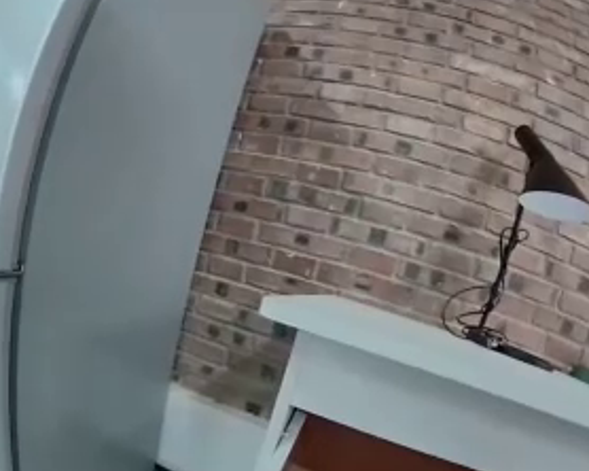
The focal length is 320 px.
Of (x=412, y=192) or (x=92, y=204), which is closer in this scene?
(x=92, y=204)

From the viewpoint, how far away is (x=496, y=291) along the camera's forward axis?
63.4 centimetres

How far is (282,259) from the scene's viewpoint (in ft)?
2.731

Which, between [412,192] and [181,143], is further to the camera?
[412,192]

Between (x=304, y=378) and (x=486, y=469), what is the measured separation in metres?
0.185

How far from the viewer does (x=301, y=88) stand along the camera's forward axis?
2.953 feet

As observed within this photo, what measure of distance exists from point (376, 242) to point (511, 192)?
36.9cm

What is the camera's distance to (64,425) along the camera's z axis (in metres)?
0.393

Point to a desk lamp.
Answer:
(541, 192)

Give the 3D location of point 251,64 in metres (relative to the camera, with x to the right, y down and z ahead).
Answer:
(-0.115, -0.505, 0.941)

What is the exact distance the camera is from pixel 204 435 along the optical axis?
30.34 inches

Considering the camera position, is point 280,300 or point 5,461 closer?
point 280,300

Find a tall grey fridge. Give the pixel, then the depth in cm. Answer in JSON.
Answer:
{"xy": [43, 223], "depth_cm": 35.4}

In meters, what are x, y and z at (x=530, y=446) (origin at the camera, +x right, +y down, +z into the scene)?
(0.211, 0.161, 0.203)

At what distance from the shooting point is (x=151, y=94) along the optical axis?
524mm

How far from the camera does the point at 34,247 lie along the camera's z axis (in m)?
0.343

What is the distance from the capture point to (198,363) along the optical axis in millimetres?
826

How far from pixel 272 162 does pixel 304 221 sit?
184mm

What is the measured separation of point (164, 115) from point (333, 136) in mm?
441
